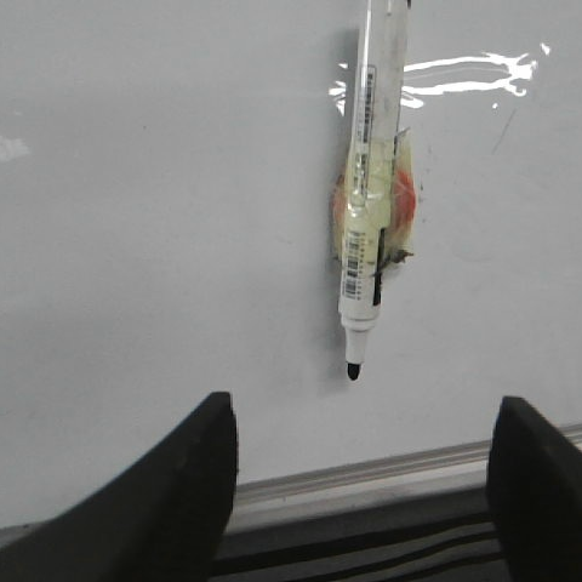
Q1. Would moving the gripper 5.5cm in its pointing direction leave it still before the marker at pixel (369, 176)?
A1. yes

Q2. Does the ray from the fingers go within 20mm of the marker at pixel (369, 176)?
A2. no

